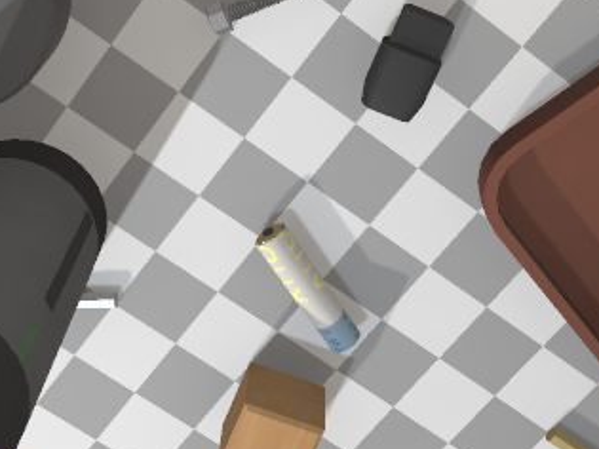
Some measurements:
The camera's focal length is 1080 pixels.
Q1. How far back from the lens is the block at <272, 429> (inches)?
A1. 13 in

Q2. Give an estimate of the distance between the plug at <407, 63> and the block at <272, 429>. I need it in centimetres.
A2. 12 cm

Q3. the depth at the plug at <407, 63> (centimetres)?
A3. 29 cm

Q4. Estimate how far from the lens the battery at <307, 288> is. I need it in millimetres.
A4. 324 mm

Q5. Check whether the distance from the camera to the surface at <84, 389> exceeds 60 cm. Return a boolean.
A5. False

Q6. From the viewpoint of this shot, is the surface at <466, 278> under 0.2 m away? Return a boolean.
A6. False

